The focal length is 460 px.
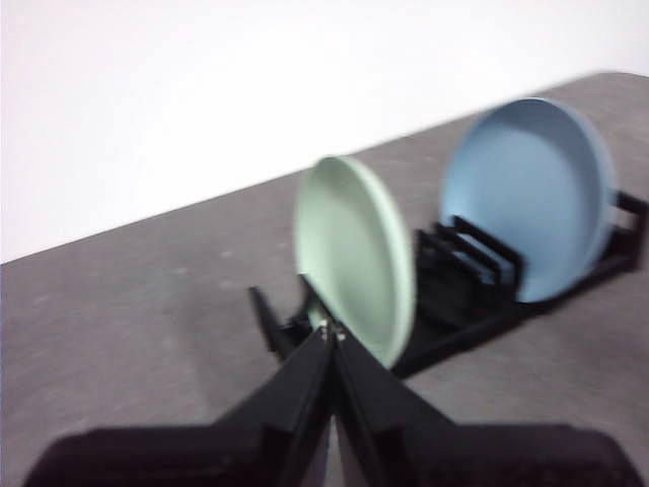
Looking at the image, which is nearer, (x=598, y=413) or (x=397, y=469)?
(x=397, y=469)

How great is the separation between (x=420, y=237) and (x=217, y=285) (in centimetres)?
26.3

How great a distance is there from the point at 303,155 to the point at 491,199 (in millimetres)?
418

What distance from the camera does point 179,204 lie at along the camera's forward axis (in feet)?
2.612

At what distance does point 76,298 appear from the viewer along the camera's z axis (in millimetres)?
603

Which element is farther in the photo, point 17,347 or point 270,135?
point 270,135

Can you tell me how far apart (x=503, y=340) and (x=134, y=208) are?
60.8 cm

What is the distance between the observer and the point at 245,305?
0.545 metres

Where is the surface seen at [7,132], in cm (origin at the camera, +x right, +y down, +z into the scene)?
(-45.1, -15.5, 64.1)

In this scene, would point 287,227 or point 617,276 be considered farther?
point 287,227

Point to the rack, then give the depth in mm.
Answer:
(477, 294), 438 mm

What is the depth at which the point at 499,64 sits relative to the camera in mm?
926

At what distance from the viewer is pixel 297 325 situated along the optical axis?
1.557ft

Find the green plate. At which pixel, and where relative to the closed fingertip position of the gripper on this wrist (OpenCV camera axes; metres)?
[355, 259], offset (0.022, -0.013, 0.299)

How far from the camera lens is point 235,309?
1.777 ft

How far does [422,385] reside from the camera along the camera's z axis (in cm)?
41.3

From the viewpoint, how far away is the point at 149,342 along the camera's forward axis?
51.4 centimetres

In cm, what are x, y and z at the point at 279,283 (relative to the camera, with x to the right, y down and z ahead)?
(-6.6, 4.9, 57.4)

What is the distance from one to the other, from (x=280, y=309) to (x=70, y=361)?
0.765 ft
